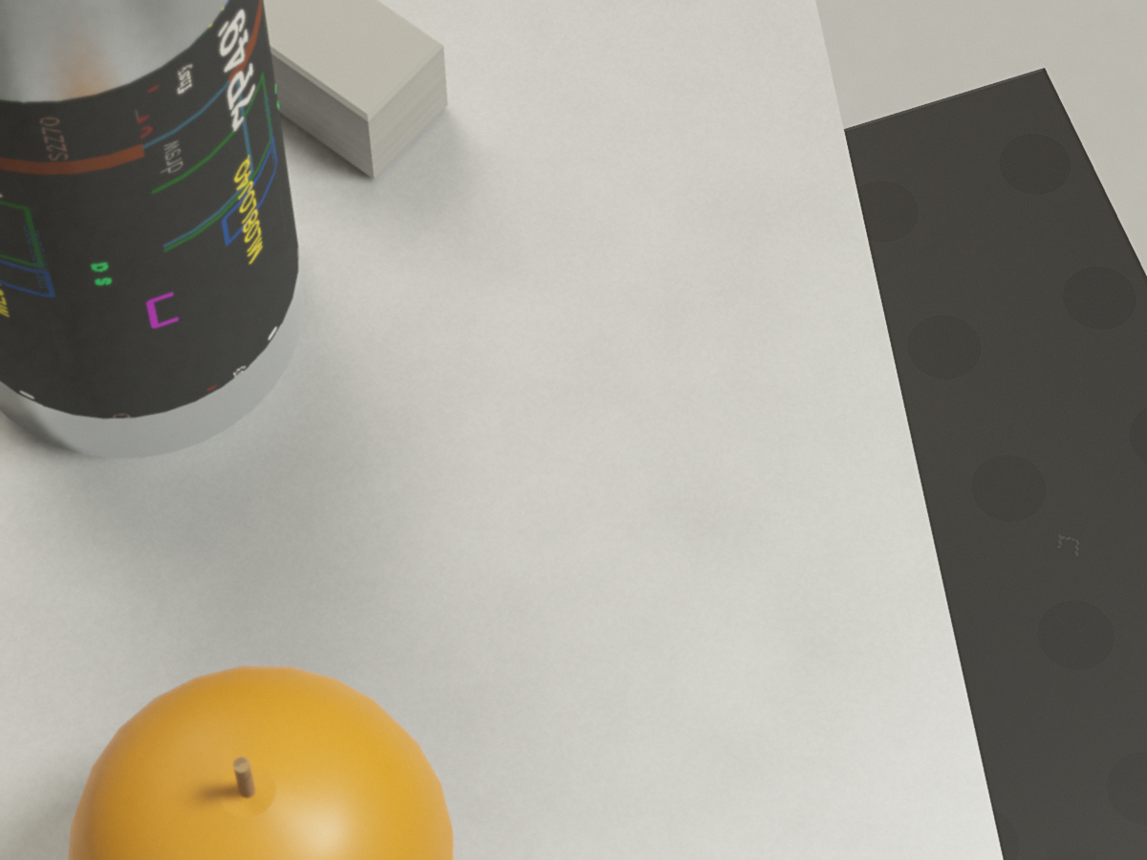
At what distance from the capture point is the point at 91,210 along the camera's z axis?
58.7cm

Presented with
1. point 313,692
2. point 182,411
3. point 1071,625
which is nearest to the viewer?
point 313,692

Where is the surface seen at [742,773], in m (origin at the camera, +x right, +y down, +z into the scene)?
(0.028, 0.058, 0.633)

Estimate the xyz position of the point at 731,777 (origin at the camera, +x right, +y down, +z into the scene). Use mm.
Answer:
(27, 58, 632)

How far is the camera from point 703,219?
0.683 m

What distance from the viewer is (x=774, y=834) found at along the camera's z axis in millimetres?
627

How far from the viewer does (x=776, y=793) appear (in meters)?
0.631

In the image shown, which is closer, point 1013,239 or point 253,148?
point 253,148

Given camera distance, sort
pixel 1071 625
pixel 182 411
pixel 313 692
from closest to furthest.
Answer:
pixel 313 692
pixel 182 411
pixel 1071 625

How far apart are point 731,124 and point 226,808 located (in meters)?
0.186

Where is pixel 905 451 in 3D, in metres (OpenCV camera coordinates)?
(0.058, 0.004, 0.661)

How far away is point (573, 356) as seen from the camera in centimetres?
67.0

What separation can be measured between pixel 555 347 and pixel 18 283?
0.106m

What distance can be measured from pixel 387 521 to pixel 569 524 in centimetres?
3.2

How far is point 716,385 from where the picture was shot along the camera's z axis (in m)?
0.667

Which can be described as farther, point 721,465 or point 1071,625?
point 1071,625

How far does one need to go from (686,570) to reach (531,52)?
110 mm

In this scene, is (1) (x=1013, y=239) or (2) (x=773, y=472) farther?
(1) (x=1013, y=239)

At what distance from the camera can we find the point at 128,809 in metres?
0.575

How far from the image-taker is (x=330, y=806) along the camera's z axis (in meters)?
0.572

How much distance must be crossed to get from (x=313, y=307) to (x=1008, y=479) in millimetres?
340

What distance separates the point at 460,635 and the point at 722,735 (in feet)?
0.158

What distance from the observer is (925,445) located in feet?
3.208
